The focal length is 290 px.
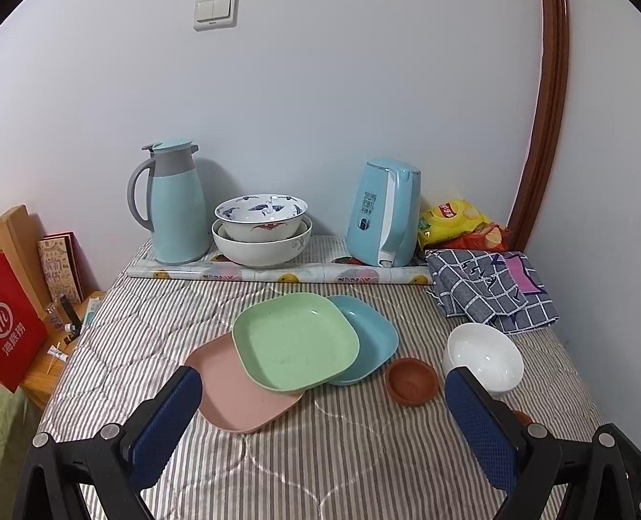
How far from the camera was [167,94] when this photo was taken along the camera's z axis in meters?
0.50

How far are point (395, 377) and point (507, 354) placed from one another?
0.18m

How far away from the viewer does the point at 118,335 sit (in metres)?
0.38

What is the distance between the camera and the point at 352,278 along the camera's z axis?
0.53 meters

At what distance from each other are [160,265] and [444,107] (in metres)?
0.71

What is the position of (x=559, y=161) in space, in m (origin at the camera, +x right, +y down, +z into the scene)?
(0.613, -0.274, 0.534)

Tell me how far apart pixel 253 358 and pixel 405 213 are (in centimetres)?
32.6

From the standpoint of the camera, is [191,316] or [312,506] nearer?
[312,506]

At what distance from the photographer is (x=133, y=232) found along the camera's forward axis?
65.3 cm

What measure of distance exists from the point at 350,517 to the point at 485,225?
60.9 cm

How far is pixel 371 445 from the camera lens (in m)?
0.28

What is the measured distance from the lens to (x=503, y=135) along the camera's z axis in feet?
1.96

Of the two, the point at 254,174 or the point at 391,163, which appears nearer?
the point at 391,163

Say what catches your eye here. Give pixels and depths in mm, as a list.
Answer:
- pink plate [235,393]: 326 mm
- blue plate [372,331]: 426 mm
- blue thermos [173,203]: 496 mm
- green plate [295,341]: 370 mm
- folded checked cloth [490,289]: 491 mm
- white bowl [483,357]: 368 mm

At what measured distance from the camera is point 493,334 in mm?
370

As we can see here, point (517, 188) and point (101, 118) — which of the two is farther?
point (517, 188)

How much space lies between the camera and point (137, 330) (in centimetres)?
39.7

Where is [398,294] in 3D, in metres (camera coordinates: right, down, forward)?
(0.144, 0.062, 0.524)
